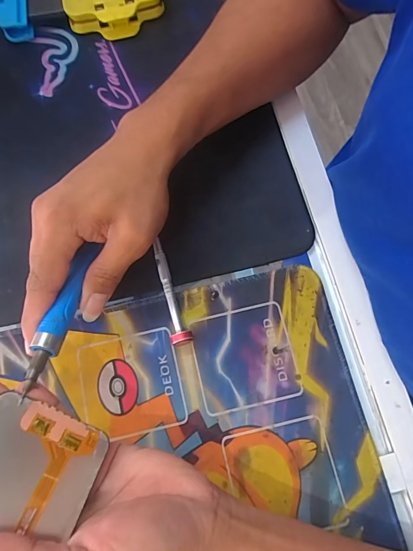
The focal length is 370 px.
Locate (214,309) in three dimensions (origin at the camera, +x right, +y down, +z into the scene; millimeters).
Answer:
(6, 28, 307)

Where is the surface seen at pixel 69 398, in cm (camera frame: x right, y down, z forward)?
(-10.8, 9.7, 29.3)

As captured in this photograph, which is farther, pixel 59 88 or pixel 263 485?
pixel 59 88

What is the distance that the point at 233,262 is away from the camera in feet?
1.044

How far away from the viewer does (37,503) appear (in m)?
0.201

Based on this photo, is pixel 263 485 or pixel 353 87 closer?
pixel 263 485

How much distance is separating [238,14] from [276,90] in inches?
2.69

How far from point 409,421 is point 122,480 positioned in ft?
0.702

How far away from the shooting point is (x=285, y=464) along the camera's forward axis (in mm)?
282

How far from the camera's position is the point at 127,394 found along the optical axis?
11.52 inches

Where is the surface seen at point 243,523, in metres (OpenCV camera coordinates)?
(0.021, 0.146, 0.224)

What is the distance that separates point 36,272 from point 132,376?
0.375ft

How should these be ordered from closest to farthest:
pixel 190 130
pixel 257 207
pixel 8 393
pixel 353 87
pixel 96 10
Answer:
1. pixel 8 393
2. pixel 190 130
3. pixel 257 207
4. pixel 96 10
5. pixel 353 87

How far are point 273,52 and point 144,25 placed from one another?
168 mm

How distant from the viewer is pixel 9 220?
326 mm

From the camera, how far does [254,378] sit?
29.5cm

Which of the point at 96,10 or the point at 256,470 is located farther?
the point at 96,10

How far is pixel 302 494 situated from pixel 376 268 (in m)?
0.172

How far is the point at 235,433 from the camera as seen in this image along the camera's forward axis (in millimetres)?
286

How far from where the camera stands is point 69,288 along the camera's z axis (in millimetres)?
251

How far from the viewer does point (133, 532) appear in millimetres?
187

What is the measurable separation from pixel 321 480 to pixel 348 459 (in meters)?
0.025

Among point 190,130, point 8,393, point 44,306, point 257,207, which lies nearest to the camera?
point 8,393
